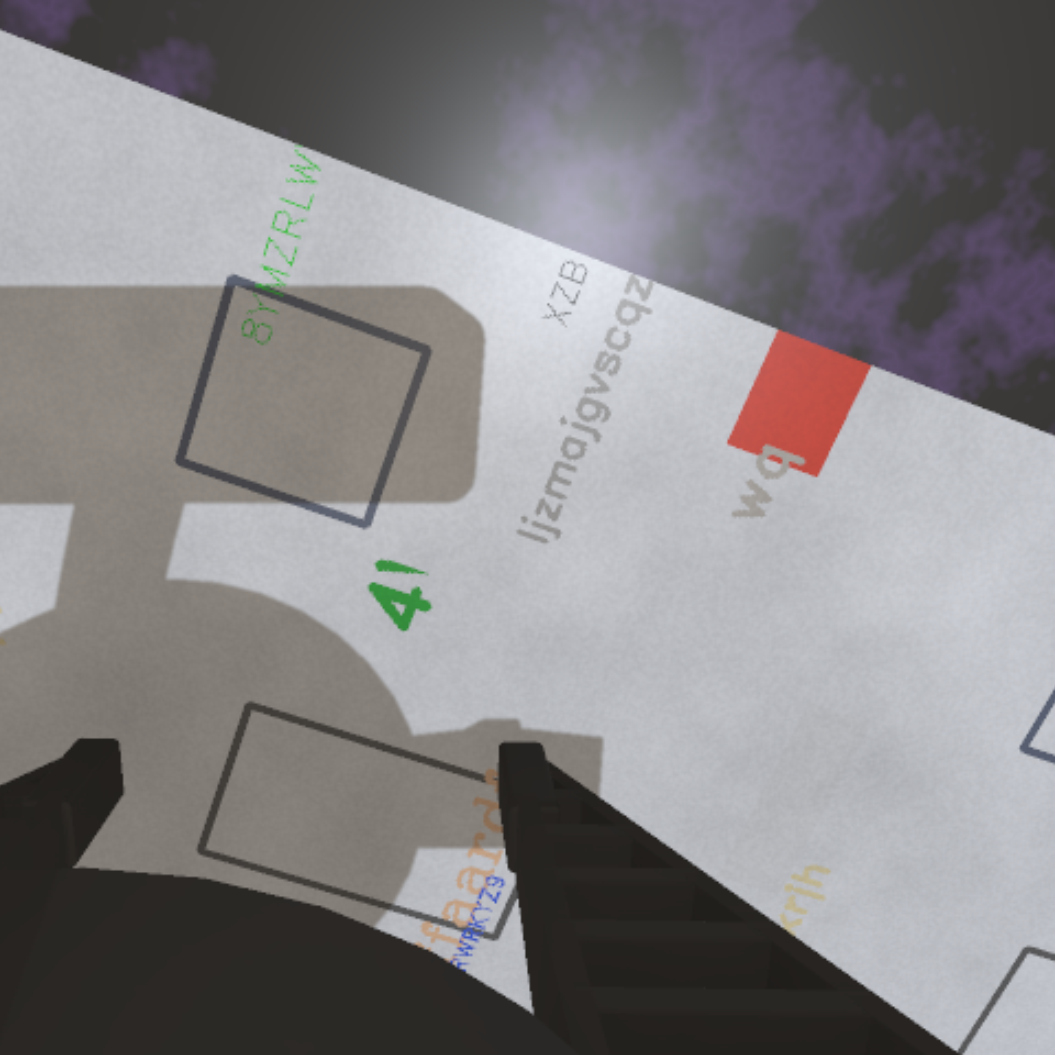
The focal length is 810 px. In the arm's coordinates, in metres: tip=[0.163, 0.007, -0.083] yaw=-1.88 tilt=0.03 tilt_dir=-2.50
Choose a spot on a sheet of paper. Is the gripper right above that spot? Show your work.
Sheet of paper: at (368, 539)
Going straight down, the gripper lands at: (316, 738)
Offset right in the image ~ 0.009 m
Offset up in the image ~ 0.033 m
Image right, in the arm's axes = (cos(yaw), sin(yaw)) = (cos(-1.88), sin(-1.88)) = (-0.304, -0.953)
Image up, in the arm's axes = (-sin(yaw), cos(yaw)) = (0.953, -0.304)
Move = offset right * image right + offset up * image up = 0.009 * (-0.304, -0.953) + 0.033 * (0.953, -0.304) = (0.029, -0.019) m
Target = tip + move = (0.163, 0.007) + (0.029, -0.019) = (0.192, -0.012) m
Length of the move = sqrt(0.029**2 + (-0.019)**2) = 0.035 m
Lined up (within 0.02 m)? 0.035 >= 0.02, so no
